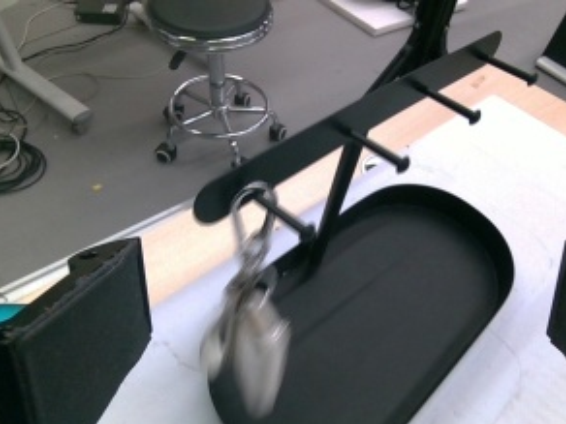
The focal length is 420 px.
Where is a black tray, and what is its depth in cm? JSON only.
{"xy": [390, 310], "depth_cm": 36.1}
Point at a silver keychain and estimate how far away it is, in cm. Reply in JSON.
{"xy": [252, 332], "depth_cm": 21.6}
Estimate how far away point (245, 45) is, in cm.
104.1
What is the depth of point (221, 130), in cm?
140.3
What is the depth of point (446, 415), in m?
0.313
